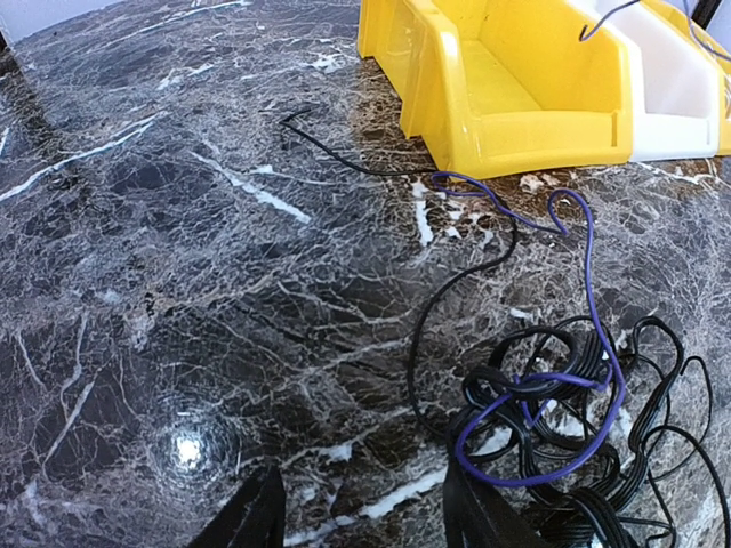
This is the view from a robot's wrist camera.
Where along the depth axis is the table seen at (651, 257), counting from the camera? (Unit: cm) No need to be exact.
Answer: 18 centimetres
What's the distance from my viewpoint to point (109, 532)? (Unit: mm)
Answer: 107 millimetres
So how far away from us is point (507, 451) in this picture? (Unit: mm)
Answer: 132 millimetres
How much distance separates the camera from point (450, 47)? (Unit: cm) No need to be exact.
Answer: 14 centimetres
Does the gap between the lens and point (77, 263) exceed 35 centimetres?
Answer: no
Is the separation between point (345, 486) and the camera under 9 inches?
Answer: yes
